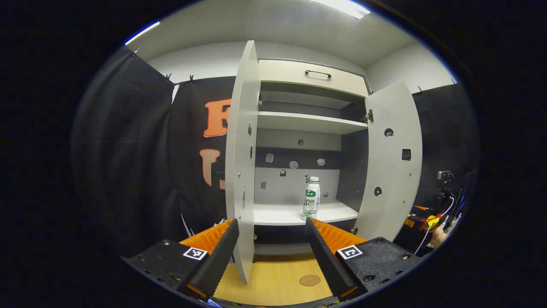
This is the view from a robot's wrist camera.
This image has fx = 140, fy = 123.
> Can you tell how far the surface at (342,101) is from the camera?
Its depth is about 59 centimetres.
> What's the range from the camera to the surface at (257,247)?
Approximately 48 centimetres.
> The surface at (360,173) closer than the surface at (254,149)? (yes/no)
No.
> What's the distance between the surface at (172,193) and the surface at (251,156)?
About 83 centimetres apart.
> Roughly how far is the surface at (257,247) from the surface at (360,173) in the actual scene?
I get 60 centimetres.
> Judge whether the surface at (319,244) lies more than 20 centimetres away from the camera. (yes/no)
No.
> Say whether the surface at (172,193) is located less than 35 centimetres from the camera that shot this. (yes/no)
No.
